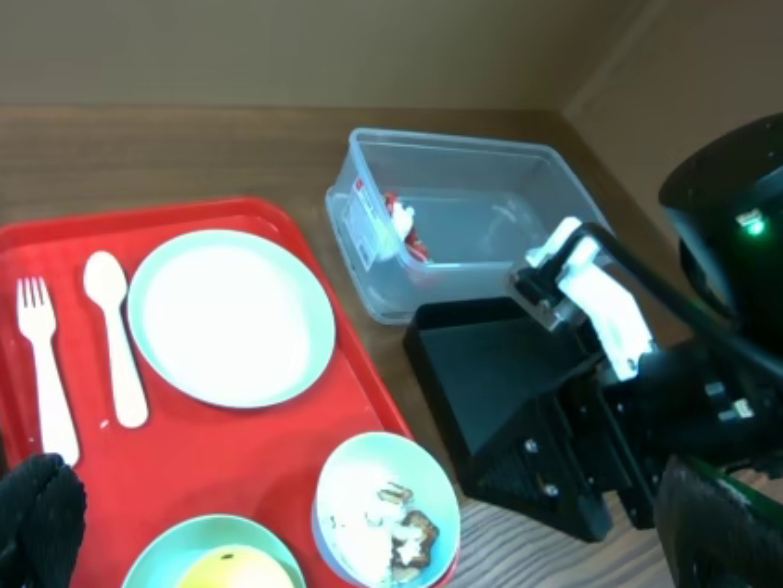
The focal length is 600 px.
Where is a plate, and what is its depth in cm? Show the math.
Position in the image: (227, 306)
Edge pixels: (128, 319), (333, 319)
Apparent size = 333 - 128 = 205 px
Real size ≈ 18.2 cm
Depth = focal length × real size / apparent size = 600 × 18.2 / 205 = 53.3 cm
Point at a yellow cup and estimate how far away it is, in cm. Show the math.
Position in the image: (234, 575)
Edge pixels: (184, 575), (288, 575)
Apparent size = 288 - 184 = 104 px
Real size ≈ 6.1 cm
Depth = focal length × real size / apparent size = 600 × 6.1 / 104 = 35.2 cm
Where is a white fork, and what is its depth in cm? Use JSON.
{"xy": [38, 314], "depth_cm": 47.1}
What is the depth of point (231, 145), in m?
0.69
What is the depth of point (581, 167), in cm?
99.0
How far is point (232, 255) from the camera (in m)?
0.58
